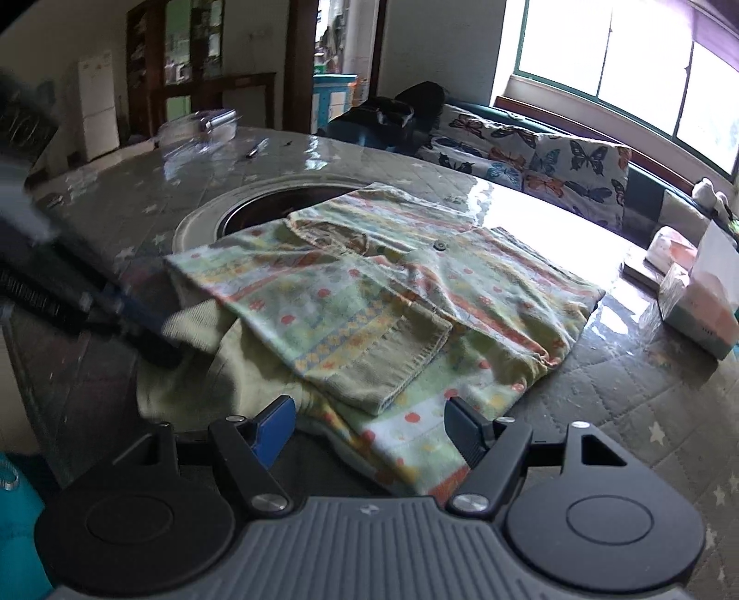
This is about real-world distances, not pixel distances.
(1) Distance, the spot at x=174, y=111 to the spot at x=445, y=55? A rough figure will do.
Solution: I get 11 ft.
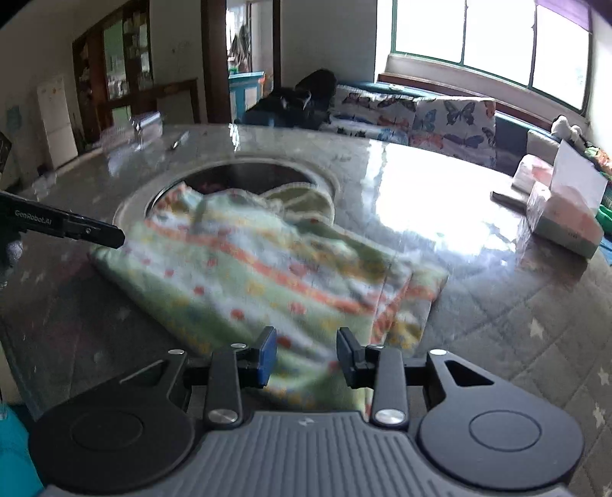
(2) Distance, the spot at x=391, y=196 to the spot at x=142, y=288? A rough figure will do.
Solution: I get 1 ft.
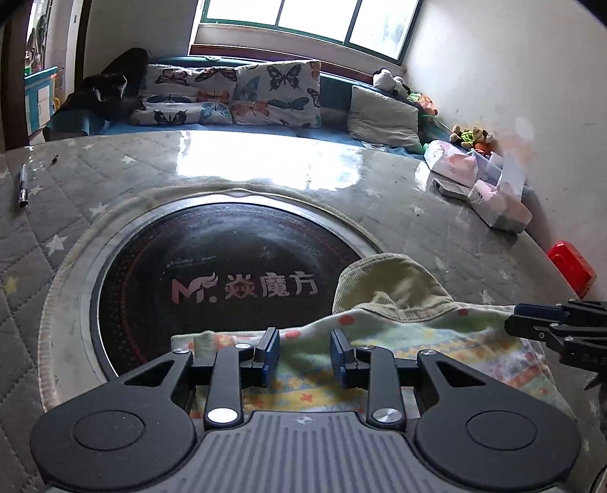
(3) Distance, the spot at x=234, y=349 to the spot at x=147, y=62? A rough figure will do.
Solution: I get 6 ft.
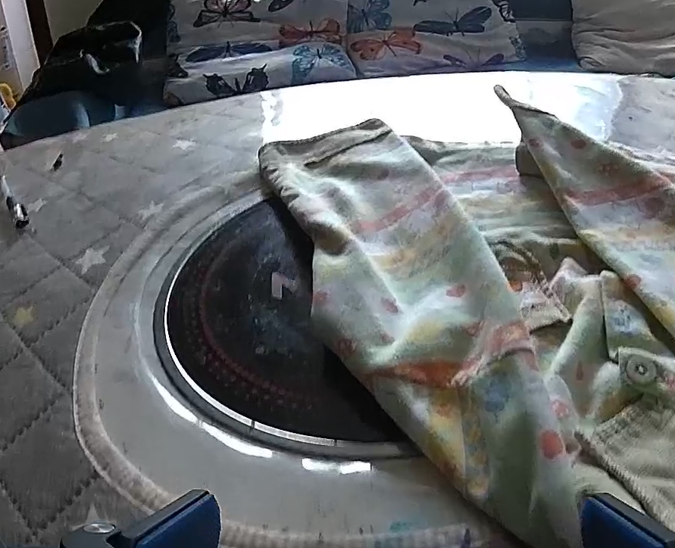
(4) Distance, the spot at x=145, y=63 to the spot at x=54, y=302? A rough figure will do.
Solution: I get 5 ft.
